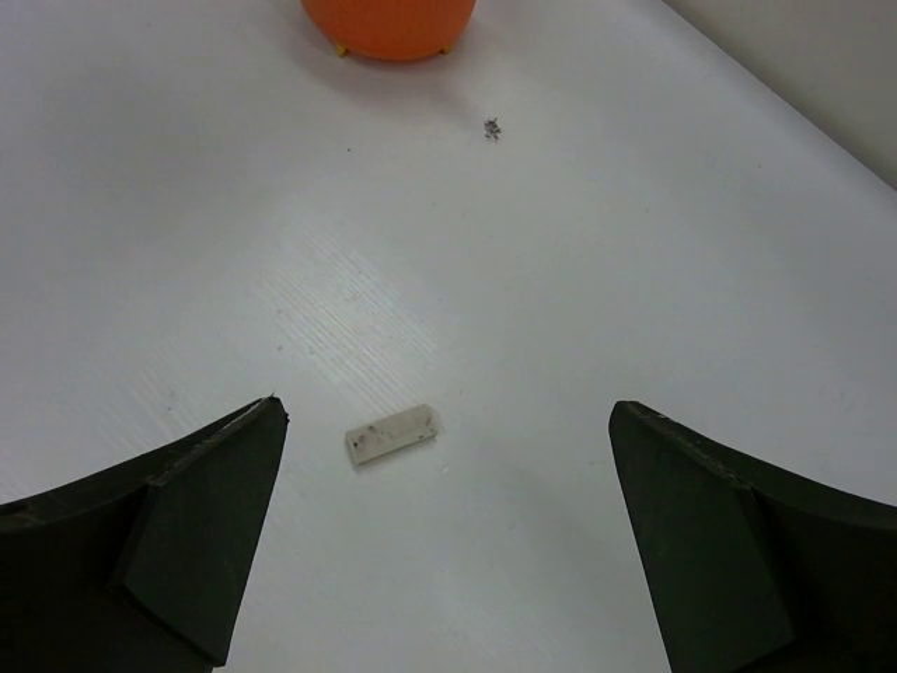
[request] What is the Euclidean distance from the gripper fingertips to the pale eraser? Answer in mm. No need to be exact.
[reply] 194
